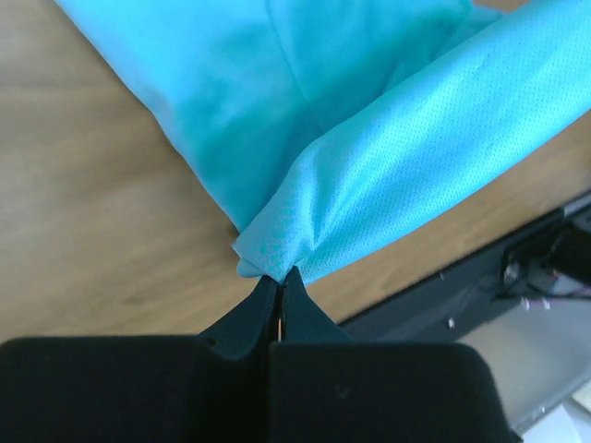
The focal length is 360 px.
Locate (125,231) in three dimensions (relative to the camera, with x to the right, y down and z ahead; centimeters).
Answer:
(-10.0, 0.3, 20.9)

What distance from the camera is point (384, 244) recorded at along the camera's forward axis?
14.5cm

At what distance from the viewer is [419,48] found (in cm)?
23.2

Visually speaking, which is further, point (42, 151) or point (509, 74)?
point (42, 151)

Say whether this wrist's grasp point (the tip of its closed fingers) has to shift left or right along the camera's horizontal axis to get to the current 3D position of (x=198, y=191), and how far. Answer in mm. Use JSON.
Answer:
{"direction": "left", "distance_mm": 54}

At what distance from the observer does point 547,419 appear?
1263 millimetres

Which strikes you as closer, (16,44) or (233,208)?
(16,44)

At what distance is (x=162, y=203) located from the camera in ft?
0.70

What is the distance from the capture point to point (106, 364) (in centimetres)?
3.2

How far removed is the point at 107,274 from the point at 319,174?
0.498ft

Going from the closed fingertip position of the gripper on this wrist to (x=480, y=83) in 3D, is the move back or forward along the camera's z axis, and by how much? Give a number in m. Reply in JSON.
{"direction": "back", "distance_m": 0.018}

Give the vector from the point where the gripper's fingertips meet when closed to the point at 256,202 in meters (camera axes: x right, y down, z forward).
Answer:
(-0.019, -0.033, 0.068)

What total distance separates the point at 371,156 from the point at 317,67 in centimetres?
10.3

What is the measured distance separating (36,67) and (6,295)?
4.77 inches

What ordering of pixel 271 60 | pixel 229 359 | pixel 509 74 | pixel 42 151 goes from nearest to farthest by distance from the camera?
pixel 229 359, pixel 509 74, pixel 42 151, pixel 271 60

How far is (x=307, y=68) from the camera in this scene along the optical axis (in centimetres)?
20.9

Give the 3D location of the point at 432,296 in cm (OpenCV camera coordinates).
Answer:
(14.4, 7.6, 38.7)

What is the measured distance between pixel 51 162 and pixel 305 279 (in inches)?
5.52

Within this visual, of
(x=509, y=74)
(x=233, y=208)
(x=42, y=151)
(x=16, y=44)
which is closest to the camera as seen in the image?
(x=509, y=74)

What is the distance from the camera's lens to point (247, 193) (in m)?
0.22

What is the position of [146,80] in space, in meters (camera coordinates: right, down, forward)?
(-0.073, -0.070, 0.173)

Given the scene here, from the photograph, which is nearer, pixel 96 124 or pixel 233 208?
pixel 96 124

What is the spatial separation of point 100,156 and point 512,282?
1.515 feet

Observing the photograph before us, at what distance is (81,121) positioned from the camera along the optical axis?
0.18 m

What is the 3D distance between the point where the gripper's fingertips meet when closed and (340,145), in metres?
0.06

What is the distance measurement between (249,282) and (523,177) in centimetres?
30.7

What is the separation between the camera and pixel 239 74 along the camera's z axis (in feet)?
0.63
